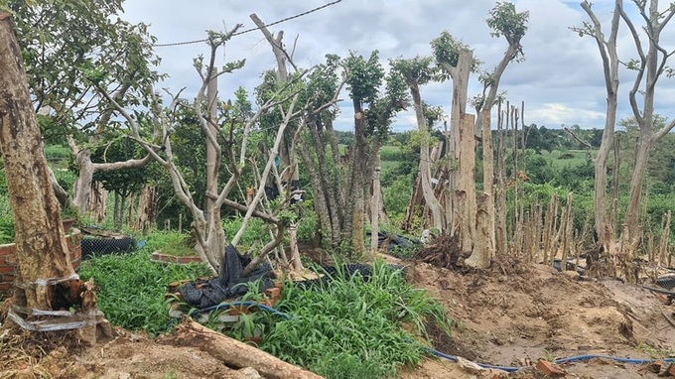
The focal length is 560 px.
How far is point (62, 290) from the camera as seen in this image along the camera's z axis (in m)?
3.41

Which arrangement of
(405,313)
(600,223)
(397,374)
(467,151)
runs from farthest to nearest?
1. (600,223)
2. (467,151)
3. (405,313)
4. (397,374)

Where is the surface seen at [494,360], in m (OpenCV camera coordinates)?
(1.46, 1.59, 5.23)

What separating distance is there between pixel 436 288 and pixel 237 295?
8.93ft

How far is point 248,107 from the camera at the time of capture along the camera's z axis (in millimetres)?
6723

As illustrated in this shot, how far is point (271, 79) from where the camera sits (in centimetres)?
794

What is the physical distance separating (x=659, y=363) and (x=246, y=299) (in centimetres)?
358

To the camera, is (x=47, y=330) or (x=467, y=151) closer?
(x=47, y=330)

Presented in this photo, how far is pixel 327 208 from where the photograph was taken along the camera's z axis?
7.32m

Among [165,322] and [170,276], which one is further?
[170,276]

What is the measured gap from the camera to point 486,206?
738 centimetres

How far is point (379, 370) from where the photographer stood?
13.4 feet

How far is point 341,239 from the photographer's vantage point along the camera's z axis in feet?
23.9

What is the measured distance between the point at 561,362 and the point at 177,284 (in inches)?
136

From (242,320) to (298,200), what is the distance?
1.95 m

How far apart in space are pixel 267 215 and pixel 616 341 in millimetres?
3843

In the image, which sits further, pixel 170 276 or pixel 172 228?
pixel 172 228

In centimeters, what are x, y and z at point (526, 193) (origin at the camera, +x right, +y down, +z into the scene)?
(538, 13, 1603)

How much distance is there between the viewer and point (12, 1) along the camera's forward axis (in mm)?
4812

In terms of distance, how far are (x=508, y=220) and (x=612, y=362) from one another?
818cm

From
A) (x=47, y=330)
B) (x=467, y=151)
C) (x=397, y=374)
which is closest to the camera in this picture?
(x=47, y=330)

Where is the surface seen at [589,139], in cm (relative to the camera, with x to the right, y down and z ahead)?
(853, -170, 1909)

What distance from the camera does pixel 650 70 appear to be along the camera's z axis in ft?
34.3
